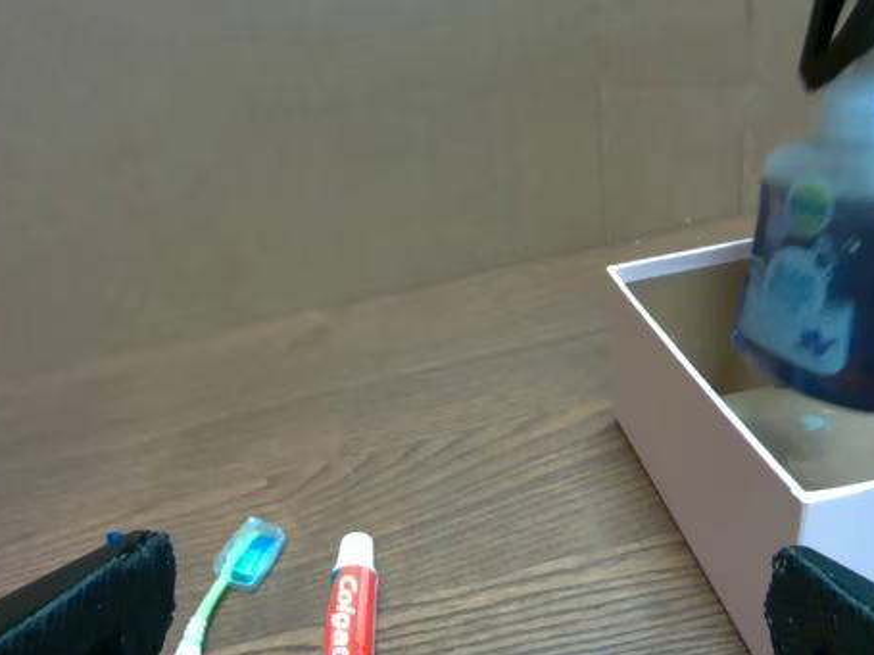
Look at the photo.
Tell the distance of the fingers tips to the red-and-green toothpaste tube at (x=348, y=625).
20.1 cm
How far to the side of the end effector does the blue bottle at (x=865, y=185) lie?
Right by 13.9 cm
how far forward must the claw go to be level with the blue bottle at (x=865, y=185)
15.1 cm
